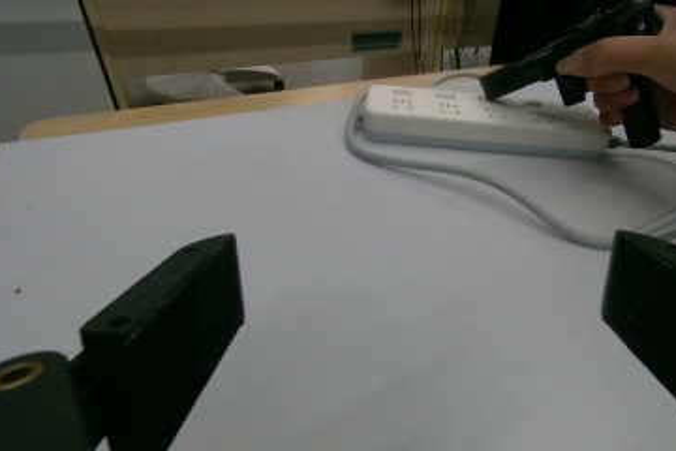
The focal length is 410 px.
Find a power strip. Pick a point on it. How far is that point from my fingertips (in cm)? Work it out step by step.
Where the fingertips would meet: at (414, 252), depth: about 11.4 cm
Power strip: at (419, 117), depth: about 34.8 cm
Forward = object depth - fingertip depth = 34.8 - 11.4 = 23.4 cm
Right of the fingertips: about 2.5 cm
Down from the fingertips: about -10.0 cm
Straight-line distance = sqrt(forward^2 + right^2 + down^2) = sqrt(23.4^2 + 2.5^2 + (-10.0)^2) = 25.6 cm
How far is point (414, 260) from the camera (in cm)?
24.9
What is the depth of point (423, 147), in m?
0.362
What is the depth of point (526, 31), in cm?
131.0
